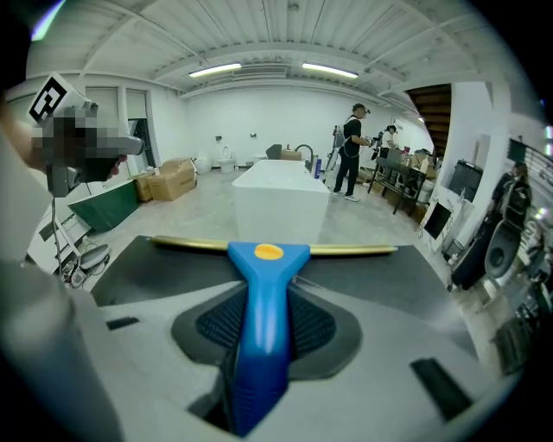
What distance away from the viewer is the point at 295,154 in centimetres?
305.6

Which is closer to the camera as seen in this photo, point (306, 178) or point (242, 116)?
point (306, 178)

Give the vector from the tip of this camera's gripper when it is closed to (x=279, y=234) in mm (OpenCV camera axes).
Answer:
(83, 62, 1005)

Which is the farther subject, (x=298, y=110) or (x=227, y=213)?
(x=298, y=110)

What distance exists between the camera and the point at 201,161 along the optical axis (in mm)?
3427

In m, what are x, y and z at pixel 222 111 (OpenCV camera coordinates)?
(-1.404, -3.201, 3.030)

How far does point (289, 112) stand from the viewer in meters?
2.968

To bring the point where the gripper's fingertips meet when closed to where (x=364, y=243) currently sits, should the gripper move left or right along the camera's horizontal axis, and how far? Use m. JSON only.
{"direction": "right", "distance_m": 1.024}

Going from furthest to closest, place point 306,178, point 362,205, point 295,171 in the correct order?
point 362,205 → point 295,171 → point 306,178

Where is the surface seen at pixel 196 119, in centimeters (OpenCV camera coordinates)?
(-231.0, -317.8, 314.1)

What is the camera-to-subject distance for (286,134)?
10.862ft

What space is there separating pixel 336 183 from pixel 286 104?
8.774 feet

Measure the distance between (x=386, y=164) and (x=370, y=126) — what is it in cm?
185.0

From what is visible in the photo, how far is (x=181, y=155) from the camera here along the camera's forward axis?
3260 mm

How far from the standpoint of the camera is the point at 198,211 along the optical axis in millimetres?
1732

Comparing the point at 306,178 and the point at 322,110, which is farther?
the point at 322,110

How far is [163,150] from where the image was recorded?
2.609 meters

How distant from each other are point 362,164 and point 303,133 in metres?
2.150

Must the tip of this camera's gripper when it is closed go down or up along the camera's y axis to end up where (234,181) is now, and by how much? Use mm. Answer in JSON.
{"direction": "up", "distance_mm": 368}

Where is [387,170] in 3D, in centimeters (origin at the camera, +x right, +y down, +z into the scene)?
(268.6, -116.4, 229.6)

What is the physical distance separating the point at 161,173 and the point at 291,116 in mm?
3484

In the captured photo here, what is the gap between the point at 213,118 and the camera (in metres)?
3.144

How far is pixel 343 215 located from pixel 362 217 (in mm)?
301

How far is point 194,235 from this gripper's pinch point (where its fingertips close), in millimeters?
1487

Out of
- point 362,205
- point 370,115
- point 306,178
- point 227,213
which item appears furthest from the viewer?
point 370,115

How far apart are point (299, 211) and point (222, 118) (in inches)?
158.40

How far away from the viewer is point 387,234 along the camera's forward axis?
1.341 m
